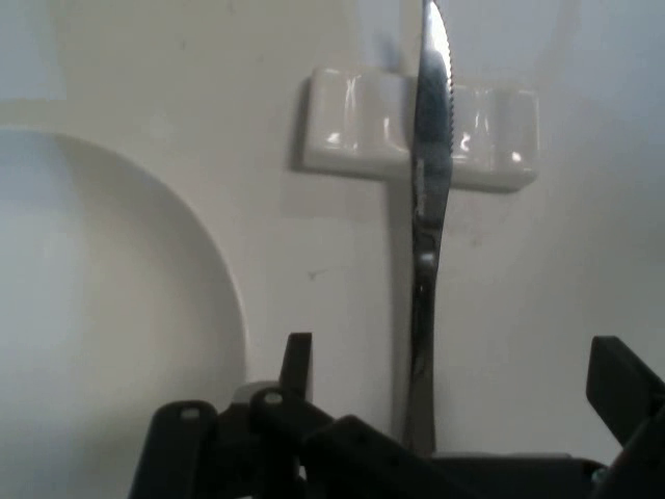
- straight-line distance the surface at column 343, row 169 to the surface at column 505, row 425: 0.128 metres
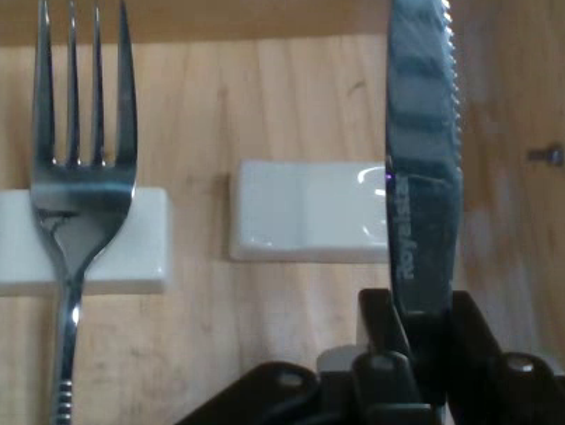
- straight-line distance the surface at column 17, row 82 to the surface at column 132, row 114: 0.054 metres
